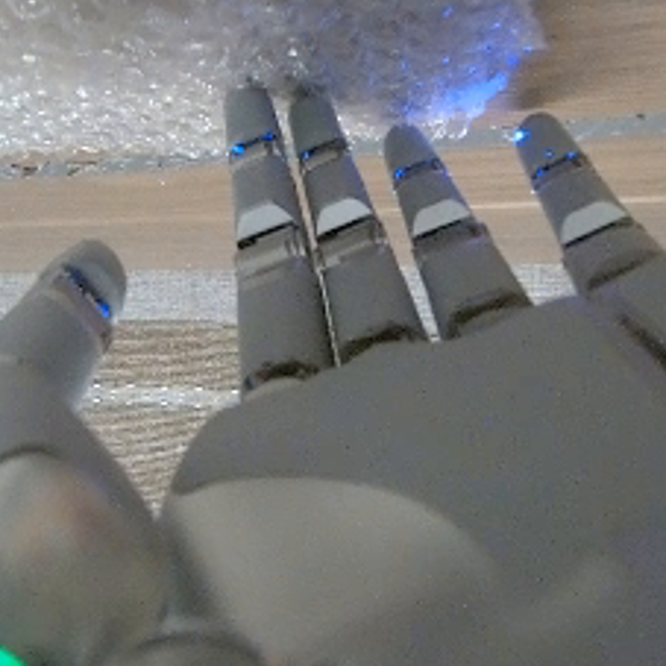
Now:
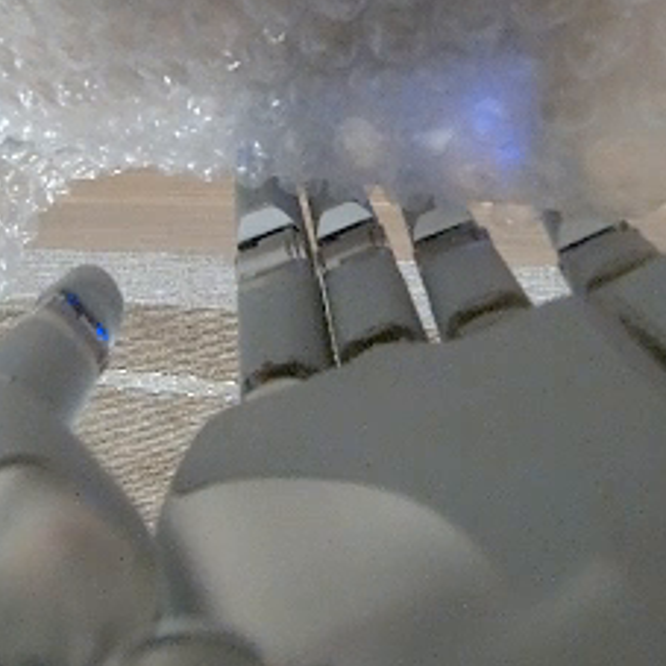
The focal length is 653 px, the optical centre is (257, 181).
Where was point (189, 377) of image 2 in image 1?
[194, 388]
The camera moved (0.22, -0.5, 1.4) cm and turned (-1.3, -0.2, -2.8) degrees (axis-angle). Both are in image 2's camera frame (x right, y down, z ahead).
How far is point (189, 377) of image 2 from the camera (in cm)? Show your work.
Same point in image 1: (194, 388)
Lens distortion: small, but non-square pixels can throw off triangulation
Depth ~ 49.0 cm
